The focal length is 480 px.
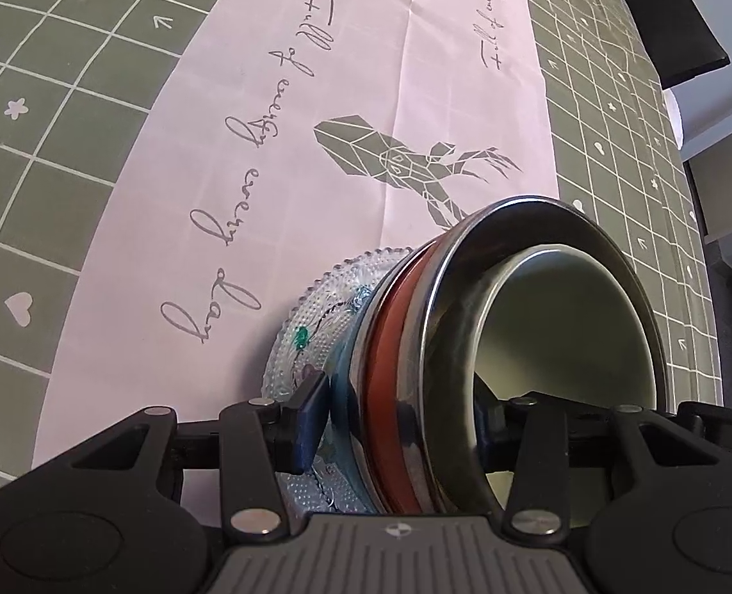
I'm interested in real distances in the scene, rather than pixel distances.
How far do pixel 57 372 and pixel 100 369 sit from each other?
2.0cm

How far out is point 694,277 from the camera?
0.444 meters

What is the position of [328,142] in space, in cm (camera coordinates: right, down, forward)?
(-2.3, -9.1, 27.0)

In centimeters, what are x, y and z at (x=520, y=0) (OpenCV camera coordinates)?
(18.2, -35.3, 46.8)

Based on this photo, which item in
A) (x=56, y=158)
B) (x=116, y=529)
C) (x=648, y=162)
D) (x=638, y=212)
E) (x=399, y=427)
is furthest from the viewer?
(x=648, y=162)

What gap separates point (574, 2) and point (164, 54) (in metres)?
0.613

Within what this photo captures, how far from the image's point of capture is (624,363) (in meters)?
0.158

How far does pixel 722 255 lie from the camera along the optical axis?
2088 mm

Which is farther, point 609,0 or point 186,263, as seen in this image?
point 609,0

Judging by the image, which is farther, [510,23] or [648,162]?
[648,162]

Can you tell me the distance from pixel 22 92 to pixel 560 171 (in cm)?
39.7

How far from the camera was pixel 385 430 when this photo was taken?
4.46 inches

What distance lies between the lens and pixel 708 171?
7.409 ft

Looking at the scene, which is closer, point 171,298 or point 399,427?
point 399,427

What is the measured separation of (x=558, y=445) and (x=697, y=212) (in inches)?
115.36

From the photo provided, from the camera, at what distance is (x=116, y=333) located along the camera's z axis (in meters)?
0.187

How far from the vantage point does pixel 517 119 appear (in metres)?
0.368

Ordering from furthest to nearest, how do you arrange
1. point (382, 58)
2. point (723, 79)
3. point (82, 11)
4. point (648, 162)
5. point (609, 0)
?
1. point (723, 79)
2. point (609, 0)
3. point (648, 162)
4. point (382, 58)
5. point (82, 11)

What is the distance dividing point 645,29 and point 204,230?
35.57 inches

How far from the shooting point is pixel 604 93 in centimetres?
48.3

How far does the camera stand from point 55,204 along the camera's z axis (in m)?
0.188

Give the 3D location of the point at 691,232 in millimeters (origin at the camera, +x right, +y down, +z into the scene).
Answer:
(396, -74, 479)

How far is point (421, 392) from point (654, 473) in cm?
5.5
